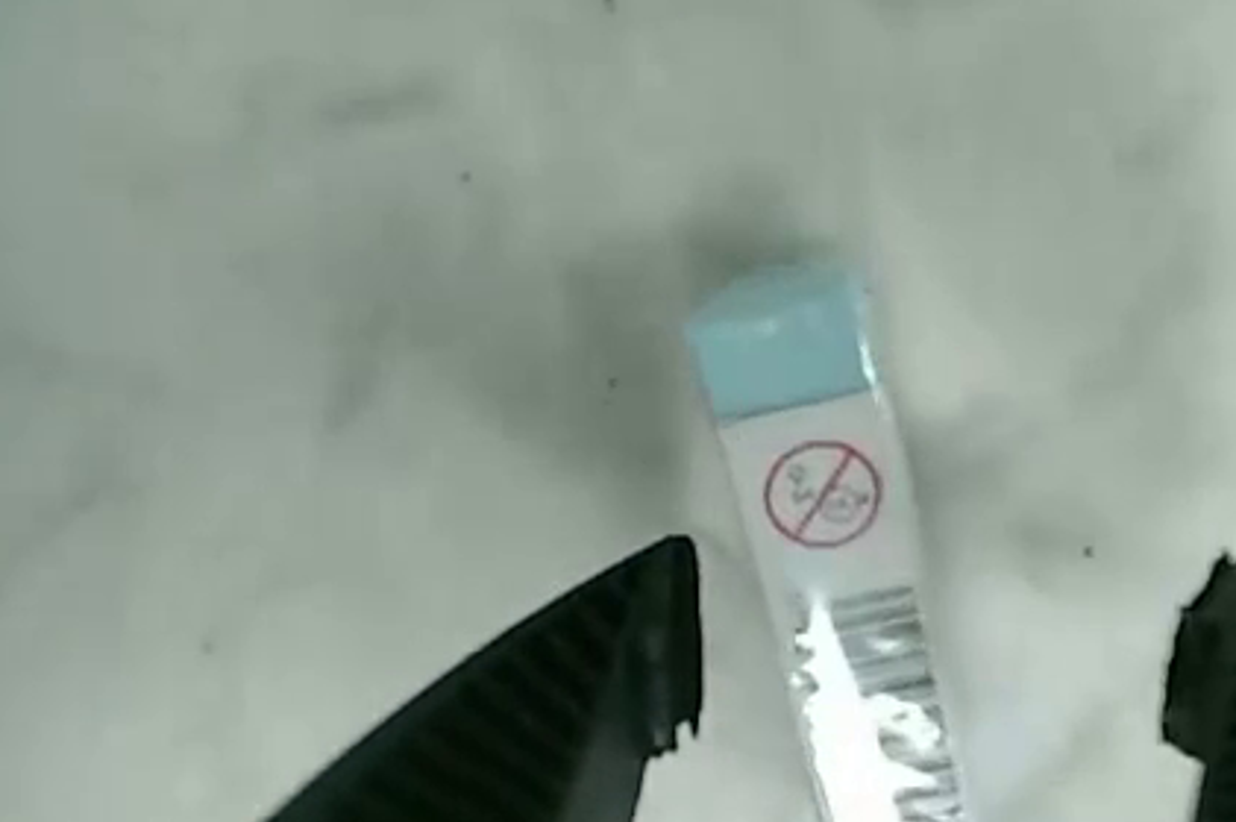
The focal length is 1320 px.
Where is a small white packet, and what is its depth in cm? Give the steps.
Location: (832, 573)
Endpoints: (766, 590), (921, 555)
Apparent size = sqrt((921 - 766)^2 + (590 - 555)^2) = 159 px
Actual size ≈ 1.4 cm
Depth = focal length * actual size / apparent size = 1320 * 1.4 / 159 = 11.6 cm
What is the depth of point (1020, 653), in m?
0.14
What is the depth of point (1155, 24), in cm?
11.4
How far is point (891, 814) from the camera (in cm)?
12.7
